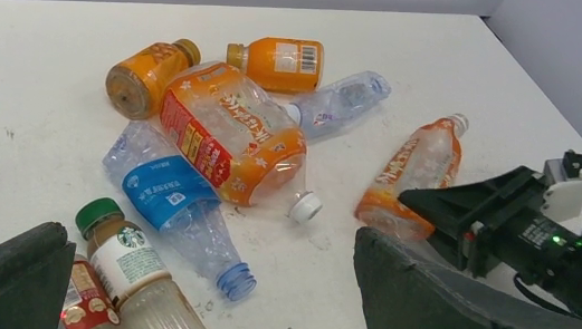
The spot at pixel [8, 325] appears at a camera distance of 4 inches.
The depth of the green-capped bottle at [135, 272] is 14 inches.
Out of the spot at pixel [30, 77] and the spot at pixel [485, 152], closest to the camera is the spot at pixel [30, 77].
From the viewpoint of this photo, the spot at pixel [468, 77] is 31 inches away.
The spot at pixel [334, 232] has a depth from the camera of 21 inches.
